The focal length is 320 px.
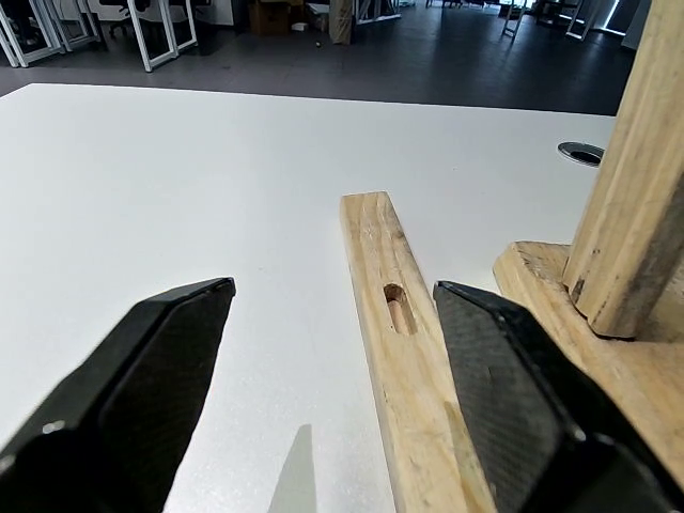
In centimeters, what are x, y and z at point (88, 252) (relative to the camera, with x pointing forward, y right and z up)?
(20.2, -15.9, 1.3)

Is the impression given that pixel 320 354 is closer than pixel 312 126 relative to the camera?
Yes

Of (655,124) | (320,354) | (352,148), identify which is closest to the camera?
(655,124)

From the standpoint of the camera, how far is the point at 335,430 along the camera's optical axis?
0.440ft

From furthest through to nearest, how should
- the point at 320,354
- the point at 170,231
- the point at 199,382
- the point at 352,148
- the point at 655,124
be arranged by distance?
the point at 352,148 → the point at 170,231 → the point at 320,354 → the point at 655,124 → the point at 199,382

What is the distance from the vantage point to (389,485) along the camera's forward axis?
0.398 ft

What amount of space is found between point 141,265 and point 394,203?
0.179 metres

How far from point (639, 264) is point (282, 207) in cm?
20.3

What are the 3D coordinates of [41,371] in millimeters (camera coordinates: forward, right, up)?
(147, -138, -45)

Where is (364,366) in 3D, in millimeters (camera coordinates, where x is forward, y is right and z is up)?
(155, 10, -44)

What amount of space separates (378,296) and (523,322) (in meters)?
0.090

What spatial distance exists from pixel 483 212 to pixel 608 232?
0.121 m

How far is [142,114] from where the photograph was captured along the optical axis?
351 millimetres

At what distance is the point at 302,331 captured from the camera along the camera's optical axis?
0.166m

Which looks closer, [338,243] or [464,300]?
[464,300]

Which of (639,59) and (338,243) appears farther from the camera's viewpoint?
(338,243)

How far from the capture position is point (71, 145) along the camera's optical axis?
0.298 meters

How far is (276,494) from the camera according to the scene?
0.118m

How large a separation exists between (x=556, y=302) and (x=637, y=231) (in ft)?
0.157

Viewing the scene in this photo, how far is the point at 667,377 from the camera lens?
132 mm

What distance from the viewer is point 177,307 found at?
0.226 feet

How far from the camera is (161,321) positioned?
2.53 inches

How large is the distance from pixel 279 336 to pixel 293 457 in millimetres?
56
